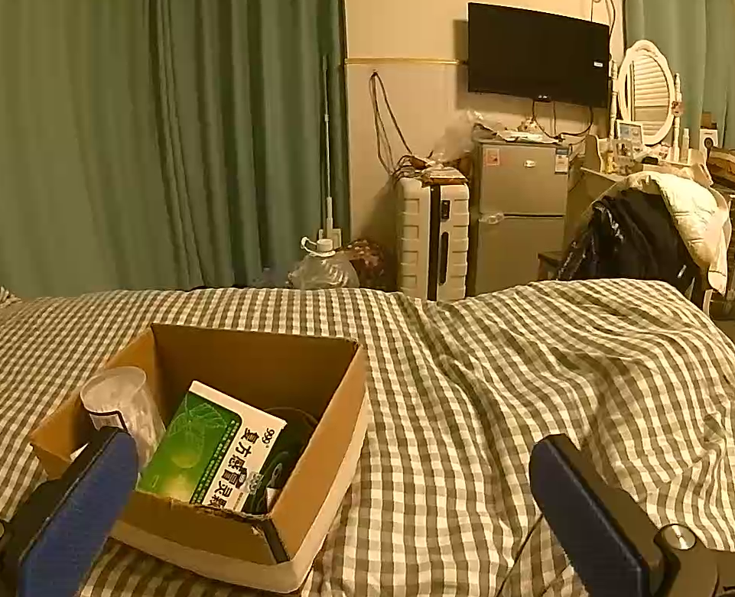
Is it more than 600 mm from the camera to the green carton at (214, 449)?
no
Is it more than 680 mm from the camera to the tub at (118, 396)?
no
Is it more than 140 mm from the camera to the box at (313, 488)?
yes
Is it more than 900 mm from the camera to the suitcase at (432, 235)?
yes
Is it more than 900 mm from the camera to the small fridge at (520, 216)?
yes
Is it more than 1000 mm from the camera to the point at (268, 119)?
yes
